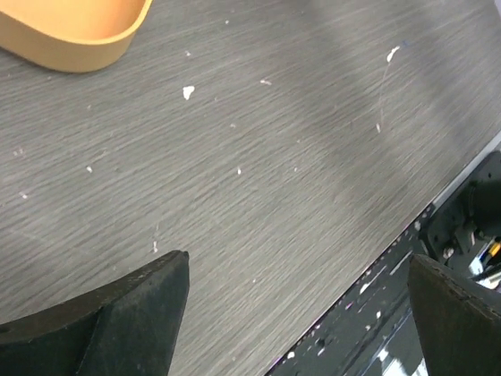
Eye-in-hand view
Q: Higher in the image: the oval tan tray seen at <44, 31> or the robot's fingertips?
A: the oval tan tray seen at <44, 31>
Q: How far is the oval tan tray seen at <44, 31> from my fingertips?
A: 6.2 in
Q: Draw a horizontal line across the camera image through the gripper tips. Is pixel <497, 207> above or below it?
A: above
